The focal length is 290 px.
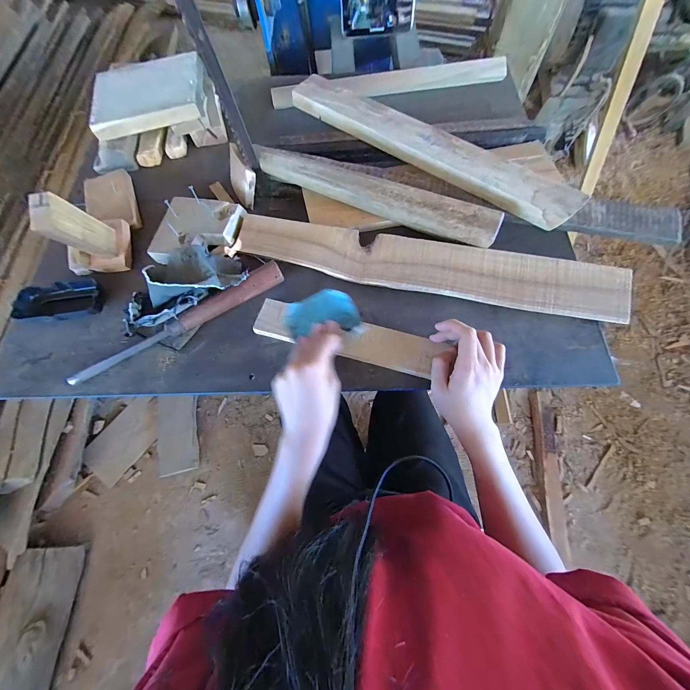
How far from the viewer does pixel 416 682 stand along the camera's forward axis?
6.25 inches

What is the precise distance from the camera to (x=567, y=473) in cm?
100.1

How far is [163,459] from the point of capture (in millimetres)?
990

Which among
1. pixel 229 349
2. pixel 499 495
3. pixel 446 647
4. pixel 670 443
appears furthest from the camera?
pixel 670 443

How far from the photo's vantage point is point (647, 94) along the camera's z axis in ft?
4.18

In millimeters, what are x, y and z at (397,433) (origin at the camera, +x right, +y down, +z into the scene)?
(116, 196, 648)

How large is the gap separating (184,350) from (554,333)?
1.577ft

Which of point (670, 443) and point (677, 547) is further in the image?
point (670, 443)

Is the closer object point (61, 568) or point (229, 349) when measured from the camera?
point (229, 349)

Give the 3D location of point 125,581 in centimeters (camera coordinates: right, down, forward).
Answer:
(-68.7, 73.9, 91.9)

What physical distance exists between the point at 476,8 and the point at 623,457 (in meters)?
2.56

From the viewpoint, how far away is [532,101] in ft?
3.76

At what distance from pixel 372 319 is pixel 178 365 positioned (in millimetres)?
259

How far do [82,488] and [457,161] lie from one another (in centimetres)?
141.9

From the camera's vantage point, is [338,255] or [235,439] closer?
[338,255]

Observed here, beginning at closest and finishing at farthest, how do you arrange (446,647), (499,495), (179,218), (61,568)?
(446,647)
(499,495)
(179,218)
(61,568)

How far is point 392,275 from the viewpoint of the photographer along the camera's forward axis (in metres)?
0.39

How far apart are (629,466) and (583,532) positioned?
0.30 metres

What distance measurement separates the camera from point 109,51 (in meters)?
1.55

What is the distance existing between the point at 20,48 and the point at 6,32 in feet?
0.15

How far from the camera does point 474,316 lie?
0.38 meters

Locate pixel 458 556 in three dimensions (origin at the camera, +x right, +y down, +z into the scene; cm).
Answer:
(9.6, 18.0, 25.0)

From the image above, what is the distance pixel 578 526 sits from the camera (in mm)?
953
